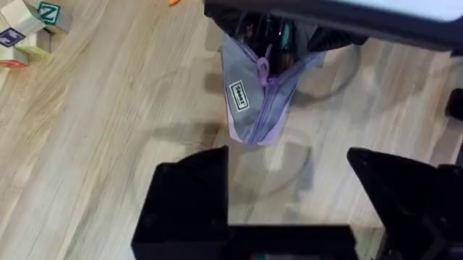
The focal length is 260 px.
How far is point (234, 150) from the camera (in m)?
0.394
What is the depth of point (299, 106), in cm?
40.2
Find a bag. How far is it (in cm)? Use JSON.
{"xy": [259, 93], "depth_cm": 33.0}
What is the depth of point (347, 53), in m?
0.410
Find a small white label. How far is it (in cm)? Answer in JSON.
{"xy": [240, 97], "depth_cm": 34.4}
